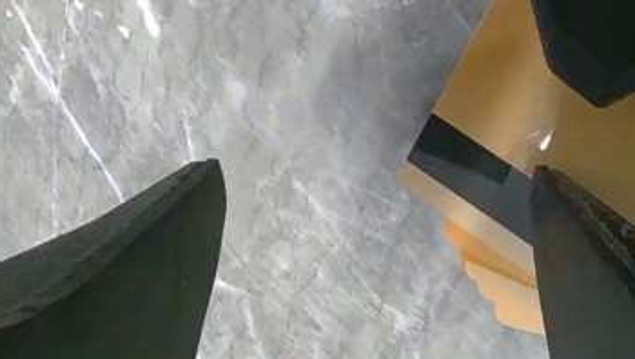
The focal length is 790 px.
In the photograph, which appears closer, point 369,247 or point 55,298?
point 55,298

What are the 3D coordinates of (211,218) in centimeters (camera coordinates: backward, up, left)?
(-14.6, -0.7, 1.9)

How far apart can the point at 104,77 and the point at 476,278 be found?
0.371 feet

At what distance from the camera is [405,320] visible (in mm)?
194

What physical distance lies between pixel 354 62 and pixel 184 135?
0.057 m

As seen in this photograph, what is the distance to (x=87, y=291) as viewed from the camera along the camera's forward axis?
0.093 m

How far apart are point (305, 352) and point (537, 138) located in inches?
3.84

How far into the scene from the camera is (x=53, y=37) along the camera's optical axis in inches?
8.67

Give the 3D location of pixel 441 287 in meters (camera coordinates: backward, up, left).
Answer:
(-0.185, -0.025, -0.029)

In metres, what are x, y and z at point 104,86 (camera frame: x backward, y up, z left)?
(-0.217, 0.026, 0.057)

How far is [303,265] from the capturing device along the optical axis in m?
0.205

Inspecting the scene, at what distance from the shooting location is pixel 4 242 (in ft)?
0.877

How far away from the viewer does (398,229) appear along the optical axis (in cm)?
18.5

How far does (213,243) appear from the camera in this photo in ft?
0.482

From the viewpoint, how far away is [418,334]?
0.194m

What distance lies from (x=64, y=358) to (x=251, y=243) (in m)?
0.124

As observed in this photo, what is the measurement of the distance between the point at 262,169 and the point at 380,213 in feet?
0.109

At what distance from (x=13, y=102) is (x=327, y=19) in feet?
0.371

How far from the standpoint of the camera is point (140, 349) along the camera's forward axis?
0.364 feet
